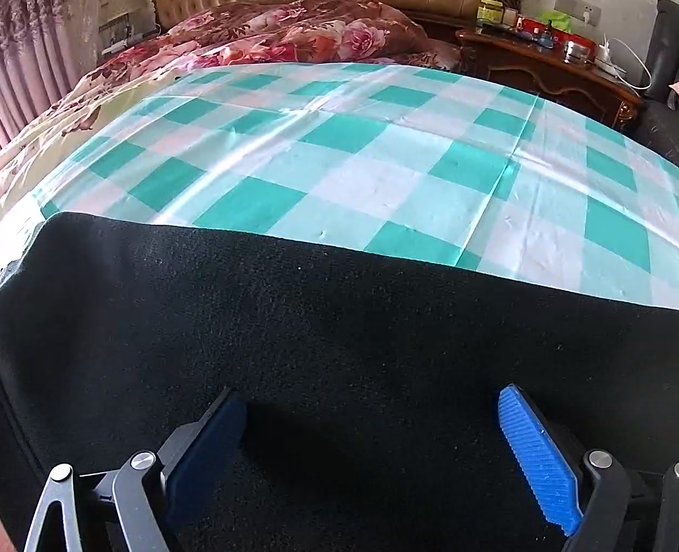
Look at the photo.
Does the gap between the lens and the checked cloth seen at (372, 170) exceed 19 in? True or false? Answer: False
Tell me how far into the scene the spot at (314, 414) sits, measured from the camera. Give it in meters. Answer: Approx. 0.108 m
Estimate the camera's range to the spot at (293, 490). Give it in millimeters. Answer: Approx. 92 mm
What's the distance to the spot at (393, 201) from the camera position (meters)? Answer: Approx. 0.199 m
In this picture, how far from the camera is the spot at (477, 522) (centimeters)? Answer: Approx. 7.8 cm
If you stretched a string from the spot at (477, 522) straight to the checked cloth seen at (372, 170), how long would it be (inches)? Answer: Approx. 8.3 in
